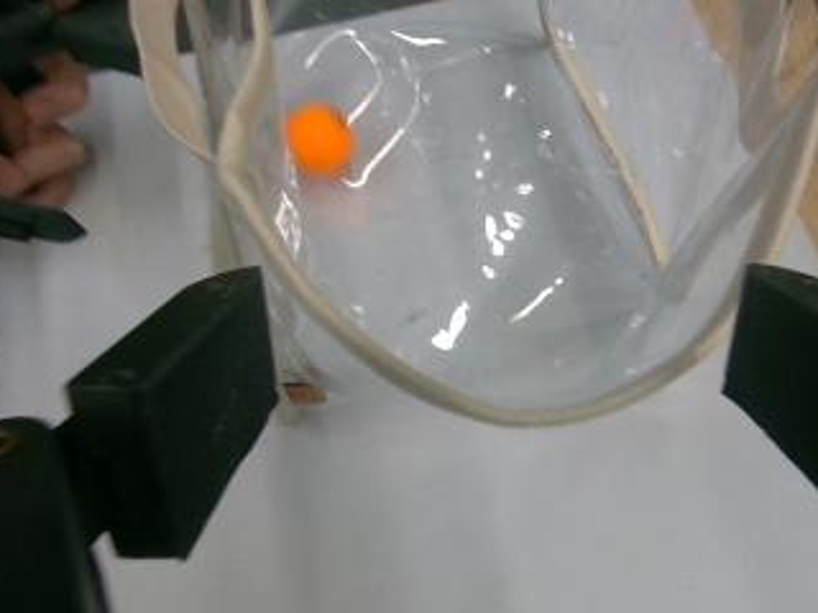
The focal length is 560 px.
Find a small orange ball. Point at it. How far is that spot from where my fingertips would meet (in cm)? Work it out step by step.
Where the fingertips would meet: at (505, 338), depth ≈ 11.2 cm
Small orange ball: at (318, 131), depth ≈ 34.2 cm
Forward = object depth - fingertip depth = 34.2 - 11.2 = 23.0 cm
Right of the fingertips ≈ -9.7 cm
Down from the fingertips ≈ -11.4 cm
Straight-line distance = √(forward² + right² + down²) = √(23.0² + (-9.7)² + (-11.4)²) = 27.4 cm
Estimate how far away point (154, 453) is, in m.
0.064
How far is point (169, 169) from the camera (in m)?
0.363
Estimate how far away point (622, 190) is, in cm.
35.5
